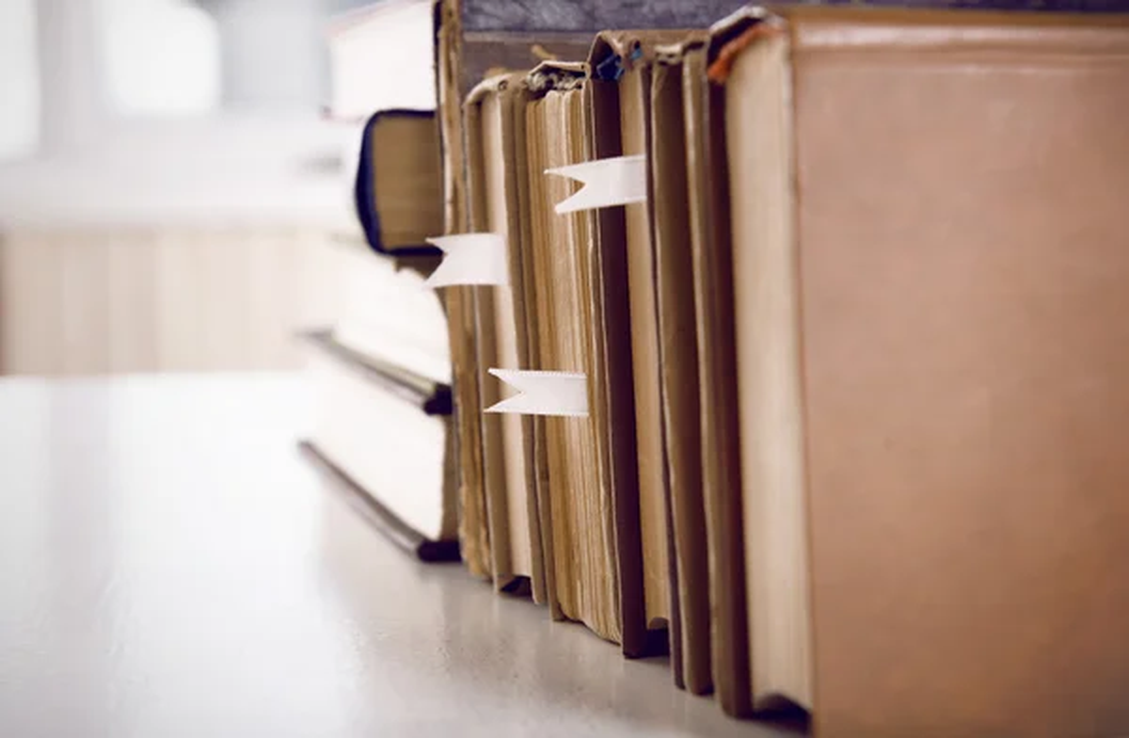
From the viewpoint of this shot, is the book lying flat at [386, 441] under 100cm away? Yep.
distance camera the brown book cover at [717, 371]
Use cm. Roughly 55.1cm.
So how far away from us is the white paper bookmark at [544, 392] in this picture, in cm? Looks like 64.1cm.
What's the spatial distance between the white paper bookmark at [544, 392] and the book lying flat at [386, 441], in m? Approximately 0.174m.
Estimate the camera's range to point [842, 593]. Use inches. The camera is 20.7in from point [842, 593].
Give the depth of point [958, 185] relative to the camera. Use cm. I'd say 52.8cm.
